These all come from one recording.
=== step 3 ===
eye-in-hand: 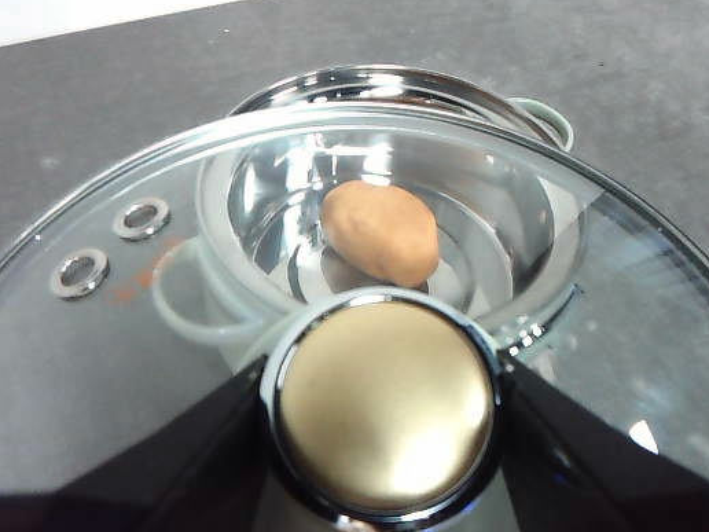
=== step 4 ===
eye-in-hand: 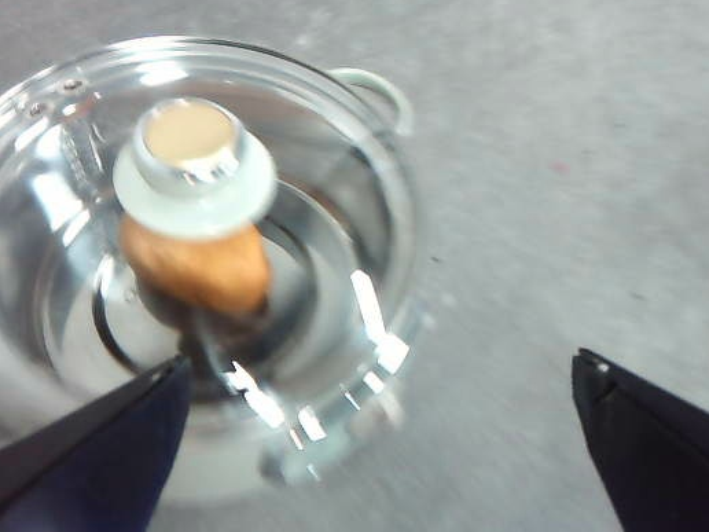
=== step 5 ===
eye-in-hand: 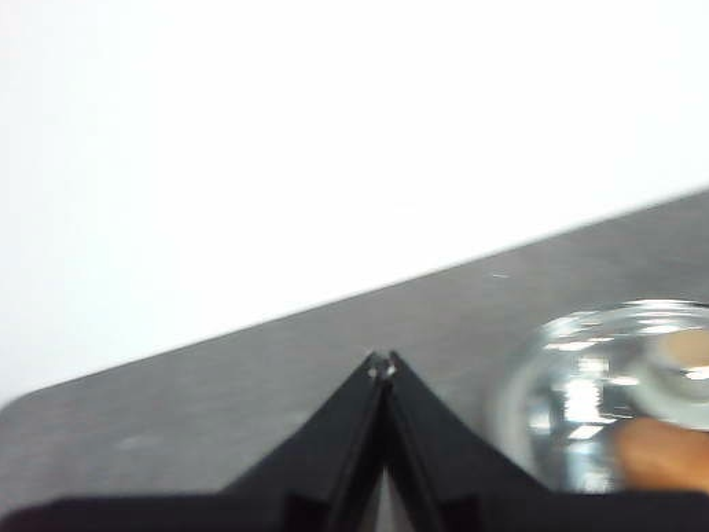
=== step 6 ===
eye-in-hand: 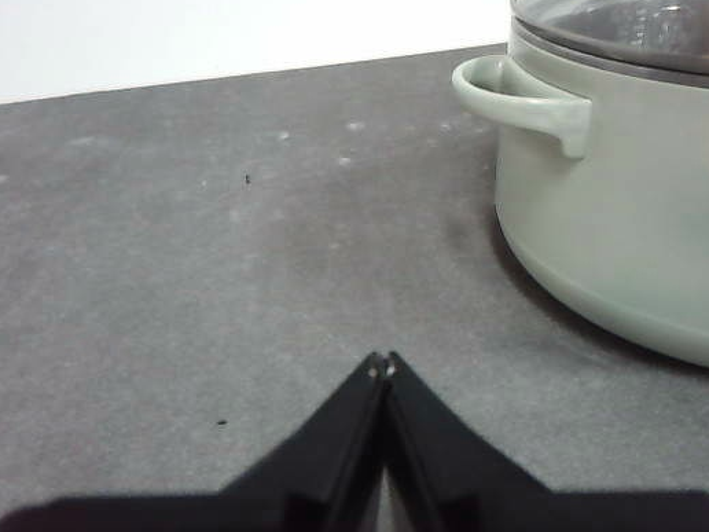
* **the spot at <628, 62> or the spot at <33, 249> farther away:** The spot at <33, 249>.
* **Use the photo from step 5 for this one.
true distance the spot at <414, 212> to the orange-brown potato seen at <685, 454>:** 449 millimeters.
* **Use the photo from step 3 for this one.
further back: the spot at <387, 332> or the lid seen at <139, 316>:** The lid seen at <139, 316>.
